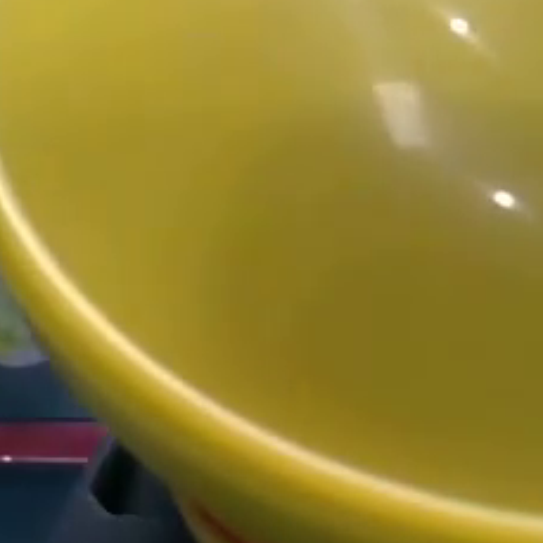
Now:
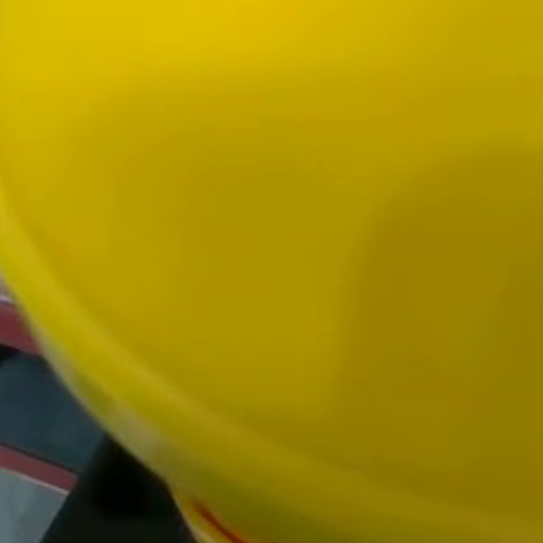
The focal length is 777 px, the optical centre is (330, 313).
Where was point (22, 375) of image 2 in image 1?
out of view
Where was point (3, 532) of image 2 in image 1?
out of view
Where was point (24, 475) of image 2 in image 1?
out of view
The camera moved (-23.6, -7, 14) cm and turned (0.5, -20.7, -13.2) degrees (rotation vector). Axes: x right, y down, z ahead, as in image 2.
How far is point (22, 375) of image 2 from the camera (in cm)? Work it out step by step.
Same point in image 1: out of view, so can't triangulate
Depth by eye ~ 115.5 cm
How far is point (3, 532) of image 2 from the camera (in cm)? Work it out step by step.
Same point in image 1: out of view, so can't triangulate
Depth by eye ~ 112.2 cm
